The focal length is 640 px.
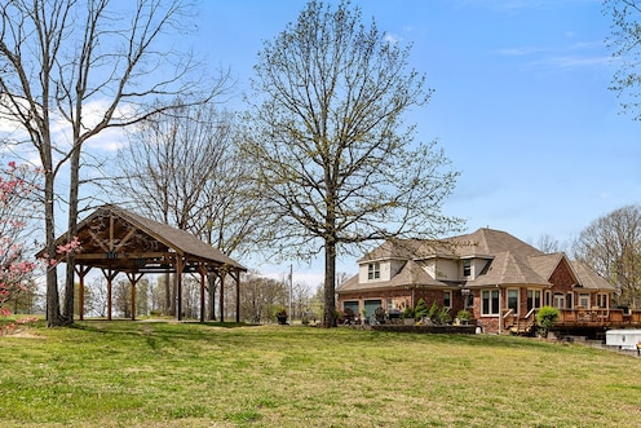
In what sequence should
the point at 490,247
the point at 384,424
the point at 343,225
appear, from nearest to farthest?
the point at 384,424, the point at 343,225, the point at 490,247

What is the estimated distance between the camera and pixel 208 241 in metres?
41.0

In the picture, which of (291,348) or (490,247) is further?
(490,247)

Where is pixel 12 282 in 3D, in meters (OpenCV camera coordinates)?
(-2.93, 0.65, 6.15)

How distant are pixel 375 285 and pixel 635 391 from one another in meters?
27.4

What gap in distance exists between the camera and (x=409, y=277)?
38.7 m

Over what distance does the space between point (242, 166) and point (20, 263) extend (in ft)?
94.5

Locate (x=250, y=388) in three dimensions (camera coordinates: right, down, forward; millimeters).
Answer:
(-1319, 3269, 12056)

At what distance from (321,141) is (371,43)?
5.14 metres

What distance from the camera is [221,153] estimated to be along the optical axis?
39.8 meters

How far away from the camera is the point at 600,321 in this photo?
34.9m

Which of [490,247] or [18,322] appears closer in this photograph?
[18,322]

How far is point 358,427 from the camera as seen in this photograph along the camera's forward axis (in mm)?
9110

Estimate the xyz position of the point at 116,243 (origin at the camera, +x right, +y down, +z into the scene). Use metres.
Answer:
(-8.35, 1.21, 26.39)

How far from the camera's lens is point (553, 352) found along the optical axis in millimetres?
23660

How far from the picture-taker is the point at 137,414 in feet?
30.9

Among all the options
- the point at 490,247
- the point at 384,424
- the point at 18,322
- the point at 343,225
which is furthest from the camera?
the point at 490,247

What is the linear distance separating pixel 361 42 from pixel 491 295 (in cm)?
1767

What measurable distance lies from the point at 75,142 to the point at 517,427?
17547mm

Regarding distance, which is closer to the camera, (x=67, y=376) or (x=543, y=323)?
(x=67, y=376)

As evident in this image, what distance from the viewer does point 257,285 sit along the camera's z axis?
49.0m

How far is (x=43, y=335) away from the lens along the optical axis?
1893cm

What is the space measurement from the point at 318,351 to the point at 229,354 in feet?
10.7
